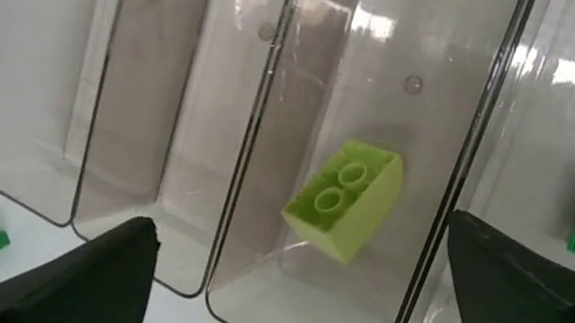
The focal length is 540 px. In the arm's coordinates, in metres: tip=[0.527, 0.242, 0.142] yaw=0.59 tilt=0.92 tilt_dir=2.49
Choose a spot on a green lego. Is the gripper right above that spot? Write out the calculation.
Green lego: pixel (347, 200)
Spot straight below the gripper: (396, 193)
Gap right in the image ≈ -0.016 m
Gap up in the image ≈ -0.002 m
Image right, in the arm's axes = (cos(yaw), sin(yaw)) = (cos(0.59), sin(0.59)) = (0.831, 0.556)
Image up, in the arm's axes = (-sin(yaw), cos(yaw)) = (-0.556, 0.831)
Move = gap right × image right + gap up × image up = -0.016 × (0.831, 0.556) + (-0.002) × (-0.556, 0.831) = (-0.012, -0.011) m
Goal = tip + move = (0.527, 0.242) + (-0.012, -0.011) = (0.515, 0.231) m
Length of the move = √((-0.012)² + (-0.011)²) = 0.016 m
Lined up (within 0.02 m)? 0.016 < 0.02, so yes
